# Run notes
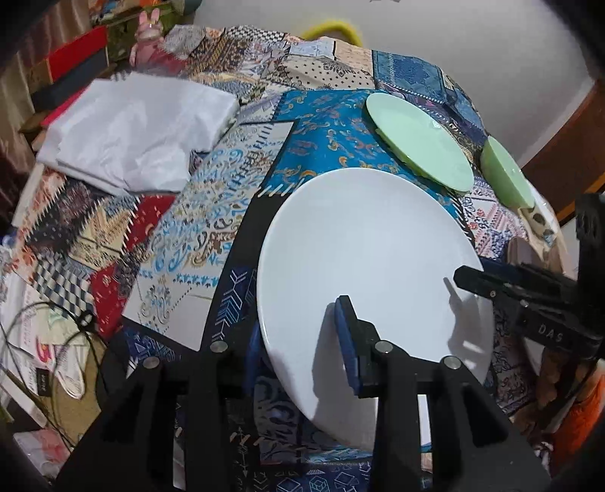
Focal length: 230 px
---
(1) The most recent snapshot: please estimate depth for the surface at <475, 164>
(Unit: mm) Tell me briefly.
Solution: Somewhere near 297 millimeters.
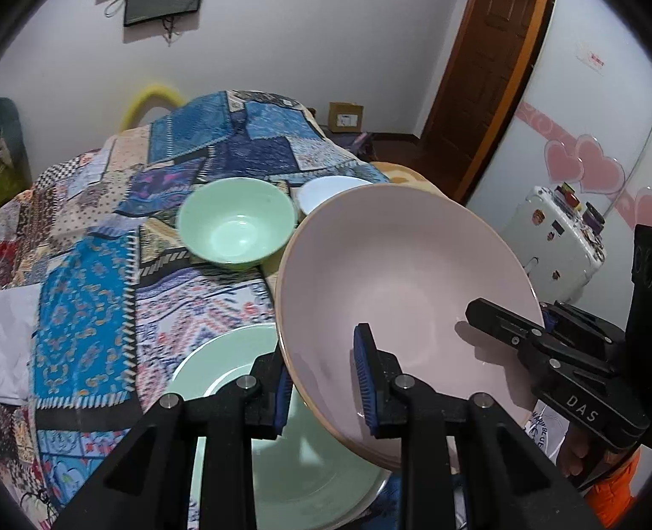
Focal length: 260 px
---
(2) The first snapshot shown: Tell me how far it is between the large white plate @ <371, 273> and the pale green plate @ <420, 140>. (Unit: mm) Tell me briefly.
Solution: Approximately 244 millimeters.
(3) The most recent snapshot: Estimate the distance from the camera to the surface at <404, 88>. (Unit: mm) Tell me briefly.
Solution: It's about 1721 millimeters away.
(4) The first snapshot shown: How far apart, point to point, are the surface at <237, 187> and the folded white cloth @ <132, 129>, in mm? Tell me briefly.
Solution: Looks like 335 millimeters.
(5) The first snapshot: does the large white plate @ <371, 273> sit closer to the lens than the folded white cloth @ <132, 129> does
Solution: Yes.
